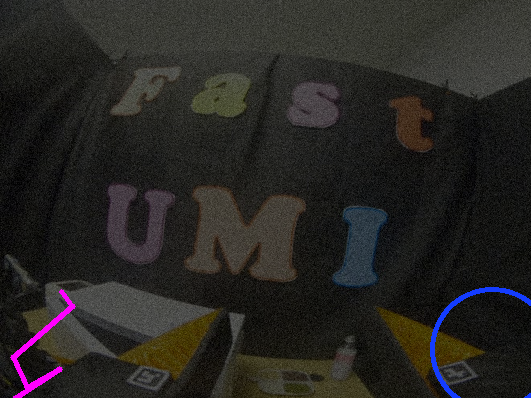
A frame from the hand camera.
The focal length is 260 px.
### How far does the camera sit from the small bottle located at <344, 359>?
Around 60.8 centimetres.

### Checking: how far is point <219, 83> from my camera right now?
Around 96.0 centimetres.

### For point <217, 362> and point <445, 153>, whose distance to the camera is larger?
Point <445, 153>.

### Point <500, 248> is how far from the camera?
Around 58.8 centimetres.

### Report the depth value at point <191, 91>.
Around 95.1 centimetres.

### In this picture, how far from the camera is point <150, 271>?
Around 81.1 centimetres.

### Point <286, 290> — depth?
Around 79.6 centimetres.

